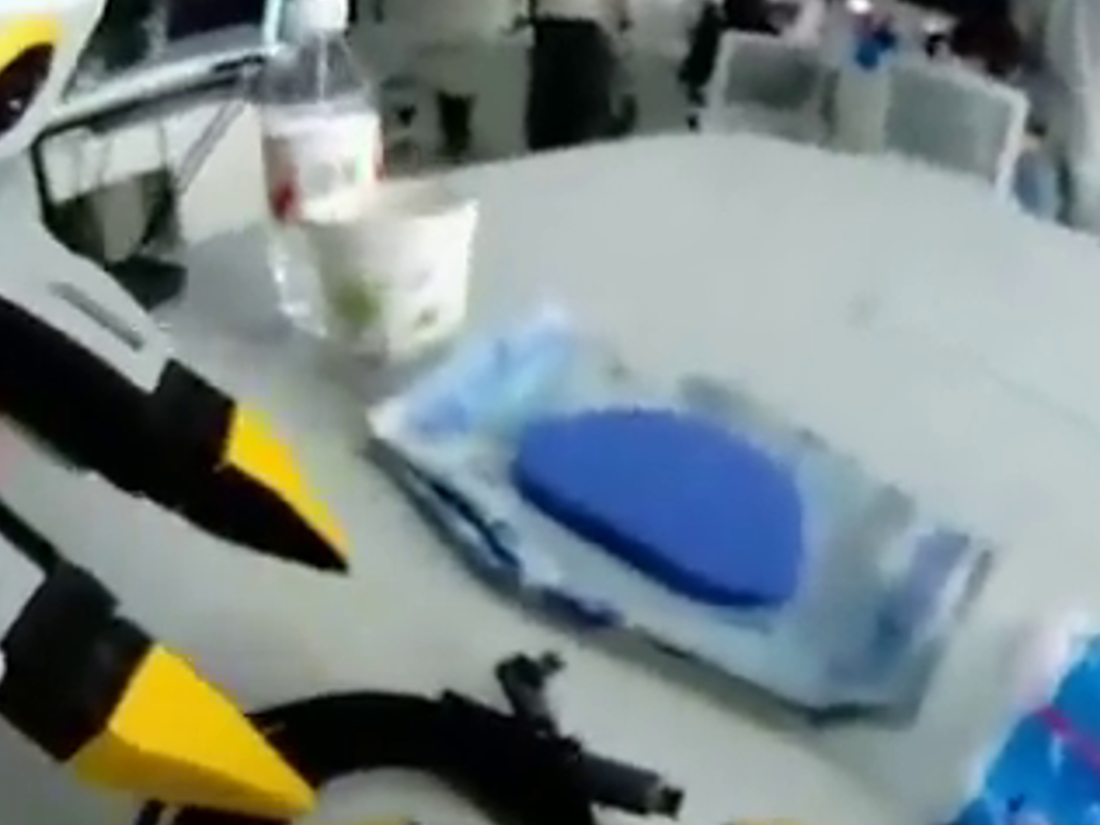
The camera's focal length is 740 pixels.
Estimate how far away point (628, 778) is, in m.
0.154
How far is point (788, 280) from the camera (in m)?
0.445
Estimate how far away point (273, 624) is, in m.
0.209
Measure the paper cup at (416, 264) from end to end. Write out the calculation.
Actual span ~ 6.4 cm
Opposite edges: (324, 289), (473, 250)
Span in the image = sqrt((473 - 324)**2 + (289 - 250)**2) = 154 px
